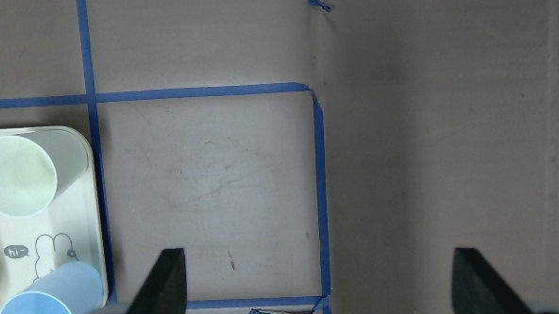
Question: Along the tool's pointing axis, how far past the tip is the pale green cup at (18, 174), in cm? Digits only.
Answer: 27

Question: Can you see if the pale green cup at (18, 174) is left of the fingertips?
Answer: Yep

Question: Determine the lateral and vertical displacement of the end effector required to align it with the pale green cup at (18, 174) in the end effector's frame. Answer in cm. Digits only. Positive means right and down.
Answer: -29, 5

